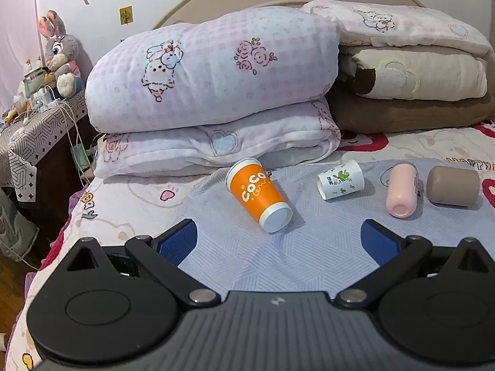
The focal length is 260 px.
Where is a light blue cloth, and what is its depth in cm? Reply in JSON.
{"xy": [317, 252], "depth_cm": 39.9}
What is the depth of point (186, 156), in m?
0.577
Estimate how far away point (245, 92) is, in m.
0.514
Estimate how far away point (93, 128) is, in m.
1.096
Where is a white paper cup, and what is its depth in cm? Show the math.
Pixel: (344, 179)
Opposite edges: (336, 166), (344, 195)
Size in pixels = sqrt((344 - 336)^2 + (195 - 166)^2) = 30 px
True size: about 5.7 cm
Distance = focal length * true size / size in pixels = 260 * 5.7 / 30 = 49.4 cm
